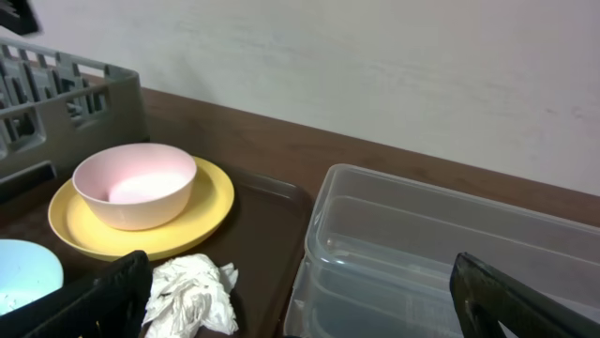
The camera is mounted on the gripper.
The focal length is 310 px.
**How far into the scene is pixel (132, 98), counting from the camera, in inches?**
around 17.1 inches

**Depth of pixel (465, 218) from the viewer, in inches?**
around 11.3 inches

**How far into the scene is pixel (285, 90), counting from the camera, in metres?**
around 0.596 metres

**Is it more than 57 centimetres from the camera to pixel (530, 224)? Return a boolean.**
false

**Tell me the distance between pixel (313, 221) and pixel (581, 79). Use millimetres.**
around 532 millimetres

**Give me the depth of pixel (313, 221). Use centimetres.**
around 21.4 centimetres

